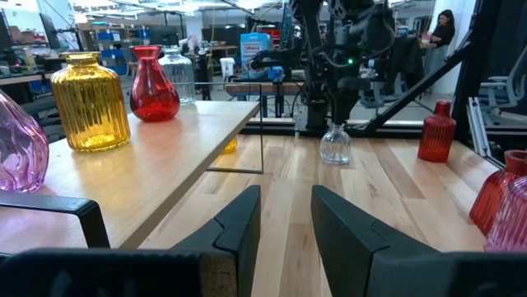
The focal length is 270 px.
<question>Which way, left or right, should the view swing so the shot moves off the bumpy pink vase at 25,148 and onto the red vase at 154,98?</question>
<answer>right</answer>
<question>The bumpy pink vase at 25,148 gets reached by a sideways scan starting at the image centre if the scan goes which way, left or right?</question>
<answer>left</answer>
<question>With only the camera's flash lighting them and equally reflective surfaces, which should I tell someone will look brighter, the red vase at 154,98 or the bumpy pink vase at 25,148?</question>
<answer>the bumpy pink vase</answer>
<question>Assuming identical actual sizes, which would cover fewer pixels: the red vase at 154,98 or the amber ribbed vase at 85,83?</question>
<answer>the red vase</answer>
